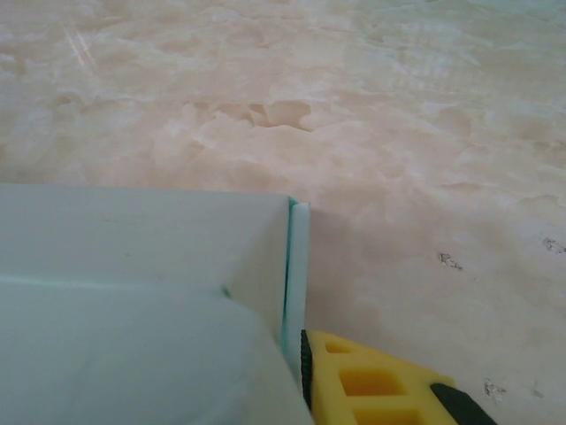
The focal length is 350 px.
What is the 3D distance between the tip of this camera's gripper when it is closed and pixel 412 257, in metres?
0.09

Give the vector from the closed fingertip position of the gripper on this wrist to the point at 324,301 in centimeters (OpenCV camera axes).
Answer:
(1.7, 0.2, 5.8)

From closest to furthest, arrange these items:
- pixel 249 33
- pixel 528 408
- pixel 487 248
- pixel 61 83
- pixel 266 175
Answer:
1. pixel 528 408
2. pixel 487 248
3. pixel 266 175
4. pixel 61 83
5. pixel 249 33

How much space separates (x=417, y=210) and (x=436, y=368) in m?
0.07

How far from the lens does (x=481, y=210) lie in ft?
0.57

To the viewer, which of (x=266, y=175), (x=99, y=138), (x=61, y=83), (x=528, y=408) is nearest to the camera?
(x=528, y=408)

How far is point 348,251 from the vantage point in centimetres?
16.4

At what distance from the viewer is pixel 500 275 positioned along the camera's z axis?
155 mm

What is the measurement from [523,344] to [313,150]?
0.441 ft

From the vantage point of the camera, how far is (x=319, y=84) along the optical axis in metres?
0.23

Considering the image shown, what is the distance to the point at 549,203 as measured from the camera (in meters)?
0.17

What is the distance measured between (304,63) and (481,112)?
121mm

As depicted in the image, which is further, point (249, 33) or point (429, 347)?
point (249, 33)

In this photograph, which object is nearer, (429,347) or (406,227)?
(429,347)

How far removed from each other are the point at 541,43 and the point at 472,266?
20.3 centimetres

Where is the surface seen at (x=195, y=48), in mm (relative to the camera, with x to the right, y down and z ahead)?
(-66, -127, 263)

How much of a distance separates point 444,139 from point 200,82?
0.534 ft

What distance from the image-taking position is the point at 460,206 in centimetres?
17.6

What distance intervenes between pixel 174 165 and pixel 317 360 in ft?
0.51

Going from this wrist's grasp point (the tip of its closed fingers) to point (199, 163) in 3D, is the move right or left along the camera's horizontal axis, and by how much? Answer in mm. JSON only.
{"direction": "left", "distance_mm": 48}

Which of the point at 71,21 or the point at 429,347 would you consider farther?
the point at 71,21

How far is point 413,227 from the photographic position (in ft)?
0.56

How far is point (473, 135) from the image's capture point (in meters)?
0.20

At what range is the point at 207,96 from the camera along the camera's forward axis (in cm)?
23.0

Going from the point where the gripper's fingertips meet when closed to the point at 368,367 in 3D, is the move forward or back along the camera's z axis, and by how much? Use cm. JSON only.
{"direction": "back", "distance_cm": 2.4}

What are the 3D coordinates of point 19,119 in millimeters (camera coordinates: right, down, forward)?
(-172, -63, 224)

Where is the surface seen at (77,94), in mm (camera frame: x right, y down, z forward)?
(-141, -84, 237)
